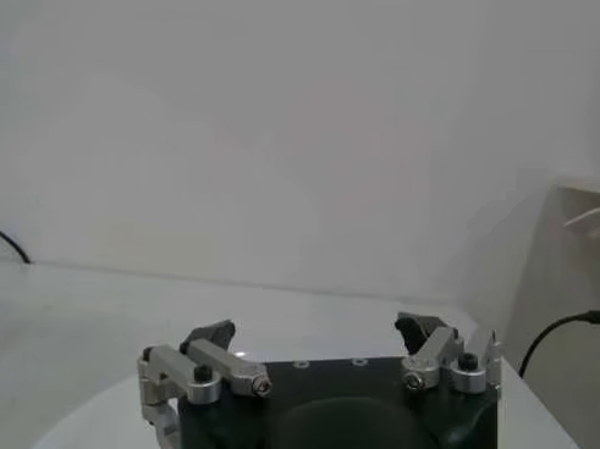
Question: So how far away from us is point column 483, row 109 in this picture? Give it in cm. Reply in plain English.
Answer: From where the picture was taken, point column 483, row 109 is about 56.3 cm away.

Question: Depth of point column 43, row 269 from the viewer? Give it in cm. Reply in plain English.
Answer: In this image, the depth of point column 43, row 269 is roughly 65.2 cm.

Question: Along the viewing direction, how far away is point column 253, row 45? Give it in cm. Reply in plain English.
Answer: The camera sees point column 253, row 45 at a depth of 57.2 cm.

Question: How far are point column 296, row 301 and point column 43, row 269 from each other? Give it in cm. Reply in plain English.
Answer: Point column 296, row 301 and point column 43, row 269 are 42.2 cm apart.

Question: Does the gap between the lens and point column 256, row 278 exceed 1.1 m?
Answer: nope

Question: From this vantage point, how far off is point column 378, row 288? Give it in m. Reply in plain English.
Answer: Along the camera's viewing axis, point column 378, row 288 is 0.639 m out.

